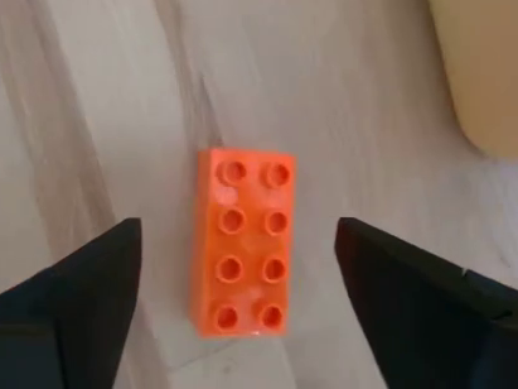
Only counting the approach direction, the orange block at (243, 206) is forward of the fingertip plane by 0.03m.
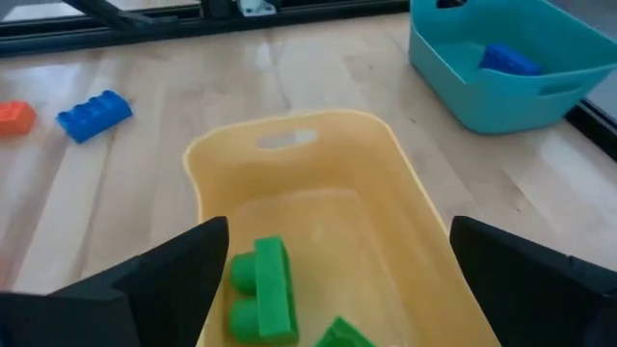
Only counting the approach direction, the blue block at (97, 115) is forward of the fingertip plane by 0.22m.
